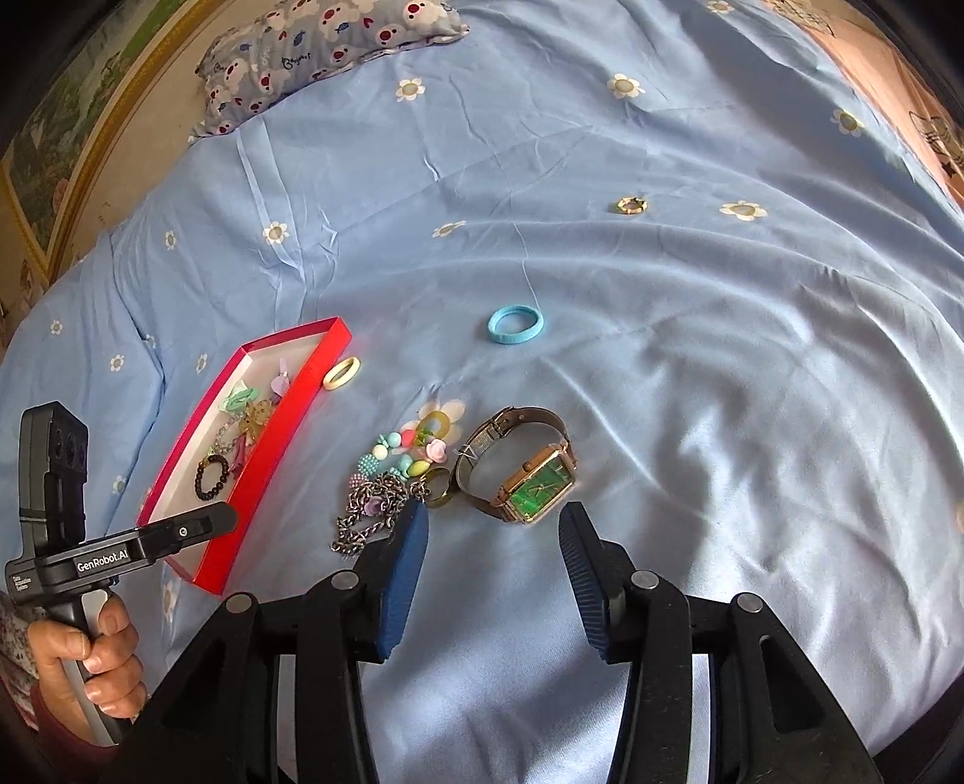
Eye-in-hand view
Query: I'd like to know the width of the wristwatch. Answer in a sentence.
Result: A grasp on the wristwatch requires a jaw opening of about 58 mm.
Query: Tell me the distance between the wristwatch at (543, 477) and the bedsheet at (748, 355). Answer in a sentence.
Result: The straight-line distance between the wristwatch at (543, 477) and the bedsheet at (748, 355) is 123 mm.
